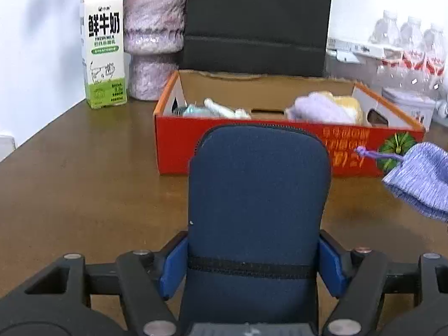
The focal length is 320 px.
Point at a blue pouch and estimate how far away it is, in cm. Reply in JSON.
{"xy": [258, 216], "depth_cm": 13.5}
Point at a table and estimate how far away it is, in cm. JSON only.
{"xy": [86, 182], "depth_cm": 31.7}
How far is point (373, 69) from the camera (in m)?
0.547
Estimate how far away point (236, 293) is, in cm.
12.7
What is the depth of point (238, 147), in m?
0.141
